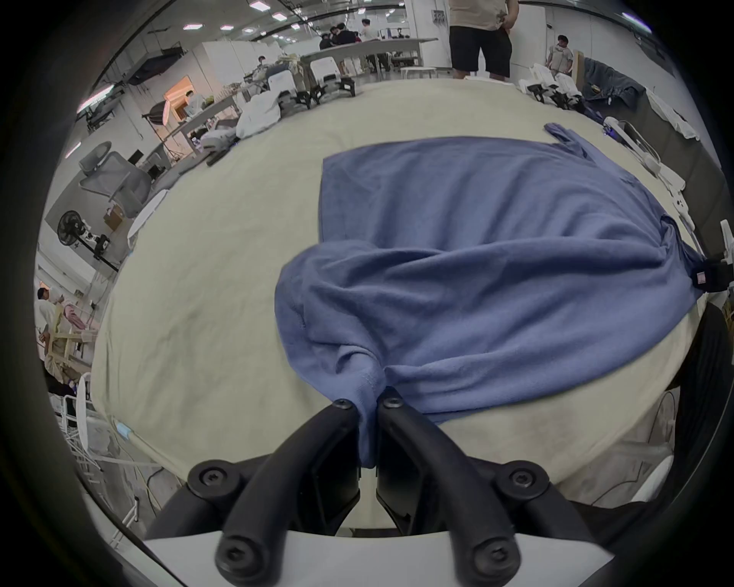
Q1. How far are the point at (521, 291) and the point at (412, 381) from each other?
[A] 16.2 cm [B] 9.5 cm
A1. B

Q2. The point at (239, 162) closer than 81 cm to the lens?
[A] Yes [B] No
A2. A

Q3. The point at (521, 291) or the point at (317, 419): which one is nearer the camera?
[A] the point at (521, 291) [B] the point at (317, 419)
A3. B

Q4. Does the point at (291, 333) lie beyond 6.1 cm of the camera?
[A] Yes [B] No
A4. A

